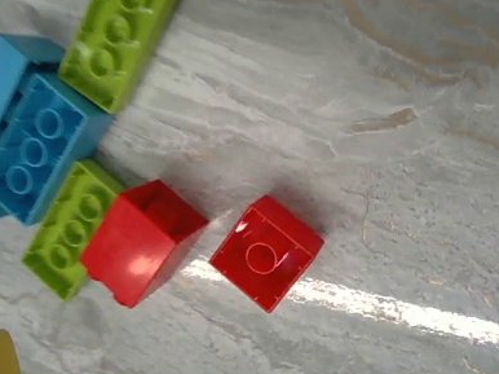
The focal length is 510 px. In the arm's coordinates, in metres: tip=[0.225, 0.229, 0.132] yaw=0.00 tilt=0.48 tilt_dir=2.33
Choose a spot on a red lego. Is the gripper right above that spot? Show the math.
Red lego: at (270, 247)
Where the gripper would land: (360, 214)
Error right in the image ≈ -0.031 m
Error up in the image ≈ -0.009 m
Image right, in the arm's axes = (cos(yaw), sin(yaw)) = (cos(0.00), sin(0.00)) = (1.000, 0.000)
Image up, in the arm's axes = (-sin(yaw), cos(yaw)) = (0.000, 1.000)
Move = error right × image right + error up × image up = -0.031 × (1.000, 0.000) + (-0.009) × (0.000, 1.000) = (-0.031, -0.009) m
Target = tip + move = (0.225, 0.229) + (-0.031, -0.009) = (0.194, 0.220) m
Length of the move = √((-0.031)² + (-0.009)²) = 0.032 m
Lined up (within 0.02 m)? 0.032 ≥ 0.02, so no
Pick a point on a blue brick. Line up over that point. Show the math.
Blue brick: at (54, 130)
Where the gripper would land: (360, 214)
Error right in the image ≈ -0.131 m
Error up in the image ≈ 0.036 m
Image right, in the arm's axes = (cos(yaw), sin(yaw)) = (cos(0.00), sin(0.00)) = (1.000, 0.000)
Image up, in the arm's axes = (-sin(yaw), cos(yaw)) = (0.000, 1.000)
Move = error right × image right + error up × image up = -0.131 × (1.000, 0.000) + 0.036 × (0.000, 1.000) = (-0.131, 0.036) m
Target = tip + move = (0.225, 0.229) + (-0.131, 0.036) = (0.094, 0.265) m
Length of the move = √((-0.131)² + 0.036²) = 0.136 m
Lined up to begin with (within 0.02 m)? 0.136 ≥ 0.02, so no
